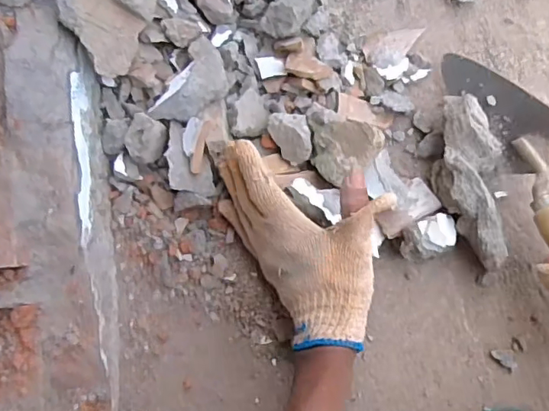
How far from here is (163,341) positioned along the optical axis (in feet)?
1.687

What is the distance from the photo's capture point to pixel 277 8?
48.5 cm

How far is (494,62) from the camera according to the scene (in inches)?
19.81

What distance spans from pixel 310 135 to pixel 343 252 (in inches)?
4.95

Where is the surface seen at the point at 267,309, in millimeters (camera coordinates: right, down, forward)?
(-6, 97, 494)

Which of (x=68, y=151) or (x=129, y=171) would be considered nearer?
(x=68, y=151)

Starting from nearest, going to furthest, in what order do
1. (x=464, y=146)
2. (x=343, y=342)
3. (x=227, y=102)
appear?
(x=343, y=342) < (x=464, y=146) < (x=227, y=102)

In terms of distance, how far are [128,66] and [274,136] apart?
0.463ft

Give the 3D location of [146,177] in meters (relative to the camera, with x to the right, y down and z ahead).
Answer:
(-0.119, -0.026, 0.495)

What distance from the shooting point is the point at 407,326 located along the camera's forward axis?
0.497 meters

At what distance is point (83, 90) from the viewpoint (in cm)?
45.4

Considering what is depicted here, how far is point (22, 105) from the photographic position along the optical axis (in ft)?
1.340

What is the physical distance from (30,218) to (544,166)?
437mm

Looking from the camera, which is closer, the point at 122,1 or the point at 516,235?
the point at 122,1

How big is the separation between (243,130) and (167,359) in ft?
0.762

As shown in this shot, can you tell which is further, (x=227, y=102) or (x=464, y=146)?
(x=227, y=102)

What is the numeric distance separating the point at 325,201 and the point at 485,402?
0.241 m

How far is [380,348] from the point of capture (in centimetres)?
49.7

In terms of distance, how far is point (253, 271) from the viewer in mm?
497

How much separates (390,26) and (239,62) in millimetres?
155

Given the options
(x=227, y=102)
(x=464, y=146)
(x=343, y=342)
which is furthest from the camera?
(x=227, y=102)

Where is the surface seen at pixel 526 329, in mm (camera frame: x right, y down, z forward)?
(234, 116, 479)

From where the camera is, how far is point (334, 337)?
0.408 m
